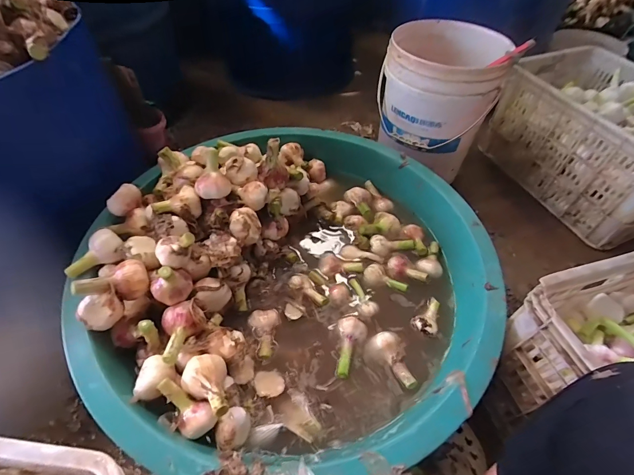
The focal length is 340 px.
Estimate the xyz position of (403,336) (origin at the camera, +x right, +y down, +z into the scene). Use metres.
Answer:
(0.161, 0.183, 0.623)

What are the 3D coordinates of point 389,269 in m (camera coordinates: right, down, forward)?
(0.153, 0.067, 0.713)

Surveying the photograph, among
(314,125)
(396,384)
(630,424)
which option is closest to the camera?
(630,424)

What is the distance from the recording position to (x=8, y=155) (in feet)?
1.922

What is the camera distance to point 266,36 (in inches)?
57.94

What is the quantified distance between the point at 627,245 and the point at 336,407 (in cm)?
86.5

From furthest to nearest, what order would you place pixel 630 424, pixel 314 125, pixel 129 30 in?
pixel 314 125 → pixel 129 30 → pixel 630 424

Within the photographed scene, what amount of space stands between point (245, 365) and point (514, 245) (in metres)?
0.908

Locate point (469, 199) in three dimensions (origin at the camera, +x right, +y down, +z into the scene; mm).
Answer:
(533, -133, 1170)

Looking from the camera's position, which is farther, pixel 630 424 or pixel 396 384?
pixel 396 384

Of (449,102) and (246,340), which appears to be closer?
(246,340)

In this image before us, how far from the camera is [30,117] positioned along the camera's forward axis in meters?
0.572

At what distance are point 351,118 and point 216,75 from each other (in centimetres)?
69.8

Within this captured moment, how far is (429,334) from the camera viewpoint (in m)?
0.621

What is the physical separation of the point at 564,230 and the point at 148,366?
112.2cm

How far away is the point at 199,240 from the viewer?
60.6cm

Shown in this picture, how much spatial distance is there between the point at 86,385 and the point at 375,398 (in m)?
0.425

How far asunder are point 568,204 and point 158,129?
126.0 centimetres

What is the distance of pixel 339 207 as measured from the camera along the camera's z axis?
2.721ft

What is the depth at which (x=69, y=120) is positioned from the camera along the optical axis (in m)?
0.595

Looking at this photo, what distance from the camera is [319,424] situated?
515 mm

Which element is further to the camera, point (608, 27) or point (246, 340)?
point (608, 27)

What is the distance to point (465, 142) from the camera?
1.000 m
